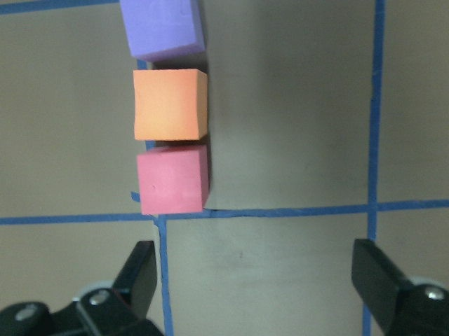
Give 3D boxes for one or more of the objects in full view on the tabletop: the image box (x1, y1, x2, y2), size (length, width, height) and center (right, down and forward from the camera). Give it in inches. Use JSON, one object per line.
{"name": "orange cube", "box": [134, 69, 208, 141], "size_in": [2.4, 2.3, 2.3], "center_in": [-1.9, -2.4, 12.5]}
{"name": "pink cube", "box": [137, 145, 208, 214], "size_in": [2.4, 2.4, 2.3], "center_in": [-1.9, 0.3, 13.1]}

